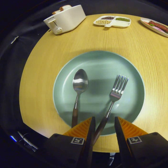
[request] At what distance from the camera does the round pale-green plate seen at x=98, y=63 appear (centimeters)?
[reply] 19.5 cm
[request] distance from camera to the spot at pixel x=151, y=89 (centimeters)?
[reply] 13.7 cm
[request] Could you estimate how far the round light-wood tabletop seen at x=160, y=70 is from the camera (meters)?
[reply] 0.133 m
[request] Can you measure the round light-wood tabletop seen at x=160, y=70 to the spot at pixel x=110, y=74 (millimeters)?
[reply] 148 mm
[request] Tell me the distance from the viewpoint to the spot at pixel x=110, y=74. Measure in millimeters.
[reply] 180 mm
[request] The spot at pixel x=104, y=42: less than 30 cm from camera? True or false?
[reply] True
